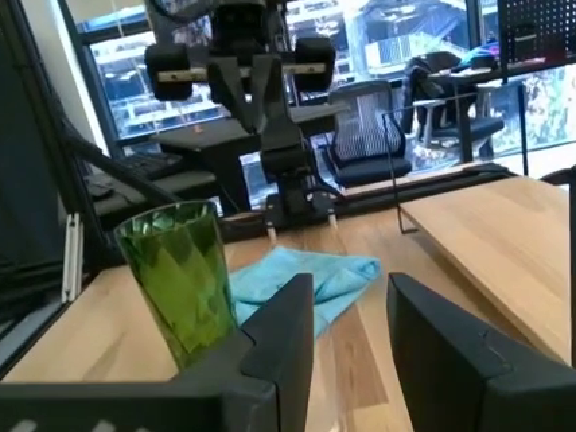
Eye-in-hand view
- Which one is farther, camera-wise: the spot at pixel (446,31) or the spot at pixel (287,174)?
[A] the spot at pixel (446,31)
[B] the spot at pixel (287,174)
- A
- Tell me if the spot at pixel (164,12) is nearer to the camera than 0.6 meters.
[A] No
[B] Yes
- A
- What's the distance from my viewpoint to the spot at pixel (67,194)?
[A] 0.75 meters
[B] 1.72 meters
[C] 1.14 meters
[D] 2.60 meters
- A
- What is the direct line distance between the spot at pixel (287,174) and the spot at pixel (67,194)?
[A] 0.80 meters
[B] 1.74 meters
[C] 0.37 meters
- C
